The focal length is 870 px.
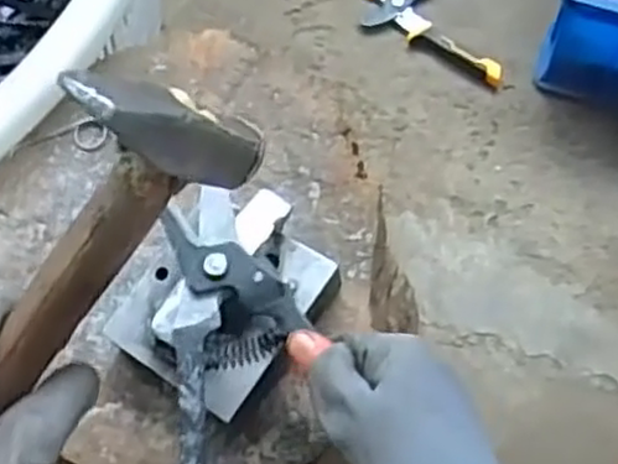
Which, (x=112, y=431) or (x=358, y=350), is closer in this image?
(x=358, y=350)

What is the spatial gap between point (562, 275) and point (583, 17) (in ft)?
0.74

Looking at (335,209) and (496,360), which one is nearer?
(335,209)

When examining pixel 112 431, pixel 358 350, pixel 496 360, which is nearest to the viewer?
pixel 358 350

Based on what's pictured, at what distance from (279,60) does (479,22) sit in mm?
428

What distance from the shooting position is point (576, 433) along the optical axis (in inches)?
28.11

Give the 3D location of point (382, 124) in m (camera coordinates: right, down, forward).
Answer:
(0.072, -0.106, 0.849)

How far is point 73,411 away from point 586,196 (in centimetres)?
62.6

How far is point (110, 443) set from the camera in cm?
44.7

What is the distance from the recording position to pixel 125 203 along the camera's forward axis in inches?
10.46

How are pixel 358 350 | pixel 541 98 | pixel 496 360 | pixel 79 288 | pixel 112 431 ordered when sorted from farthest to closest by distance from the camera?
pixel 541 98 > pixel 496 360 > pixel 112 431 > pixel 358 350 > pixel 79 288

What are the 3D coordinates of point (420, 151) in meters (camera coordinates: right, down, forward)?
(0.107, -0.077, 0.830)

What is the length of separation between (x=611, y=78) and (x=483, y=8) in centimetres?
16.2

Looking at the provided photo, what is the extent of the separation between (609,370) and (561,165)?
19.7 cm

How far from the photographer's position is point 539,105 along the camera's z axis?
0.84 metres

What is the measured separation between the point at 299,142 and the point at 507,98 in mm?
409

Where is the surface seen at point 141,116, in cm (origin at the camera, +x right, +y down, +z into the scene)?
(-4.5, -3.1, 23.5)

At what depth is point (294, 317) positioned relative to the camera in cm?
40.0

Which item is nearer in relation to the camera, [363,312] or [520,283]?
[363,312]

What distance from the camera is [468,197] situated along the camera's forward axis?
80.9 centimetres

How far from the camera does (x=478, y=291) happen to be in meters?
0.76

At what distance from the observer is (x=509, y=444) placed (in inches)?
28.16

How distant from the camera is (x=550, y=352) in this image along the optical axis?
0.74 meters
